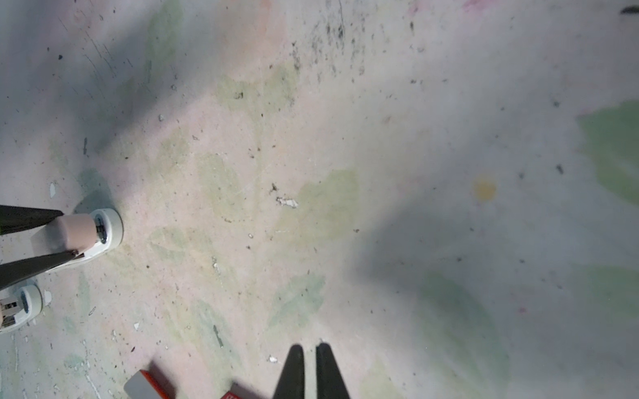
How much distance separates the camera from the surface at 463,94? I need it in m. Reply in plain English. Approximately 0.103 meters.
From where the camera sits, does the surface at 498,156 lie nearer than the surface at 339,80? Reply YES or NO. YES
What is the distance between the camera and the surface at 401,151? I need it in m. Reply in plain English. Looks like 0.113 meters.
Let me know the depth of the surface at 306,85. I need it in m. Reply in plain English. Depth: 0.127 meters.
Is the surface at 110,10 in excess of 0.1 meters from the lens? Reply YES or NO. YES
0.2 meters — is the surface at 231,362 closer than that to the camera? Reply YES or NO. YES
